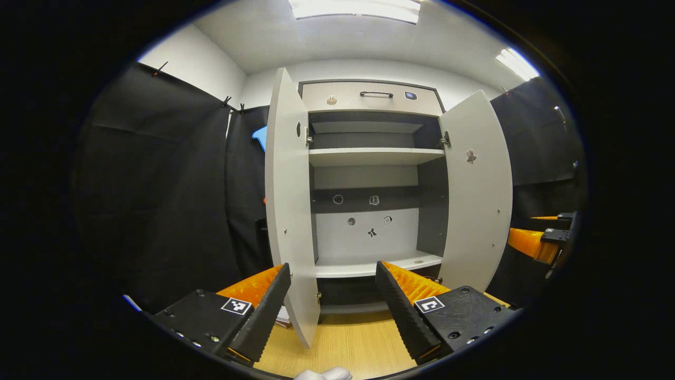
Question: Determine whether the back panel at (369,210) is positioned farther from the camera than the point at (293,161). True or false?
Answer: true

